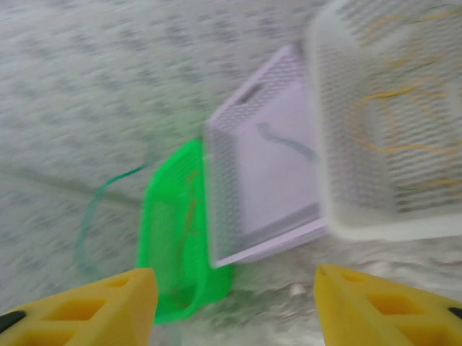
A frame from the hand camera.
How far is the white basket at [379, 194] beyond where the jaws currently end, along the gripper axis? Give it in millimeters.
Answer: about 245 millimeters
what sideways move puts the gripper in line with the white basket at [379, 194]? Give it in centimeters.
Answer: right by 19.0 centimeters
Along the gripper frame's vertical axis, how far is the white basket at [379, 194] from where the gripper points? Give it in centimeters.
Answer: down by 10.7 centimeters
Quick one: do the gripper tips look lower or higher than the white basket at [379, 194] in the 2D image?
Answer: lower
